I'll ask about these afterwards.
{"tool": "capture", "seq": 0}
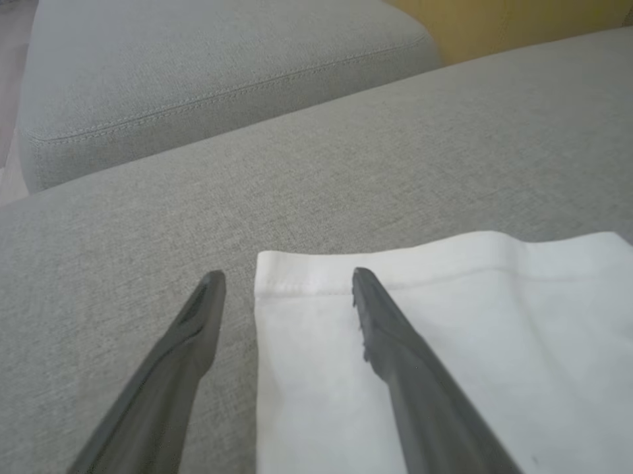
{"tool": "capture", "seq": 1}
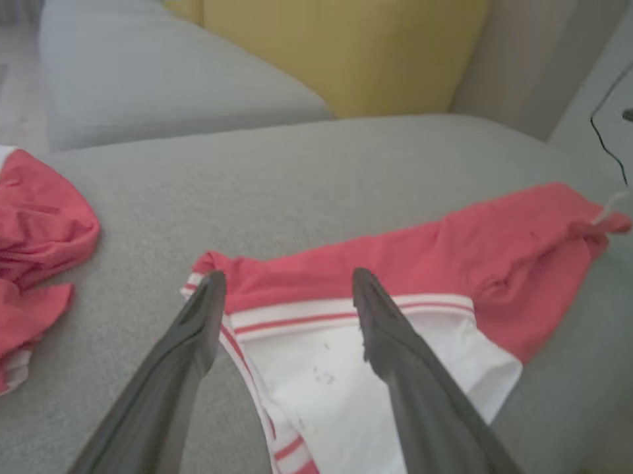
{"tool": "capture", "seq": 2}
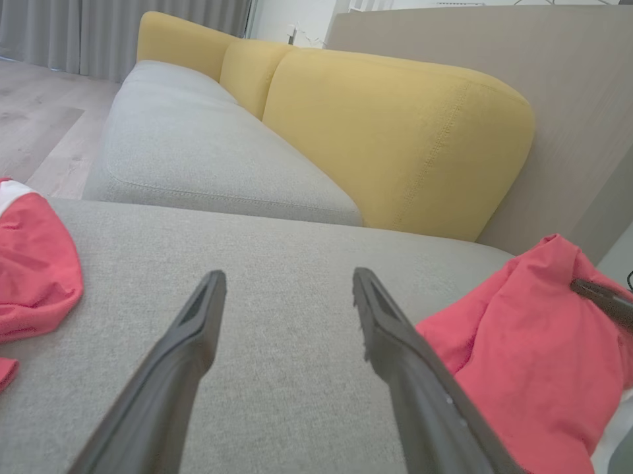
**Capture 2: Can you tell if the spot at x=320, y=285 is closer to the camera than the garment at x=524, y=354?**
No.

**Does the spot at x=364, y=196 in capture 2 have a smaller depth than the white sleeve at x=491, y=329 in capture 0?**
No.

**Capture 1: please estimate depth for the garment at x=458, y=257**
9.7 in.

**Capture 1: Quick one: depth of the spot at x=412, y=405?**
2.6 in.

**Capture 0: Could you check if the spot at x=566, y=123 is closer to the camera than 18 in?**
Yes.

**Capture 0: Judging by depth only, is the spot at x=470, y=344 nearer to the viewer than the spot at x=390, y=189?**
Yes.

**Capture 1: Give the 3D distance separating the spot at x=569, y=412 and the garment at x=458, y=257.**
5.4 in.

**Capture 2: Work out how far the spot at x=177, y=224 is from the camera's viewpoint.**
13.7 in.

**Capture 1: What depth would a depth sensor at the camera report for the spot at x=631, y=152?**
32.1 in.

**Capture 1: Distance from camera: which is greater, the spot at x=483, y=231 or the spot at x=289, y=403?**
The spot at x=483, y=231.

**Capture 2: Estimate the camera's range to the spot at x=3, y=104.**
60.3 in.

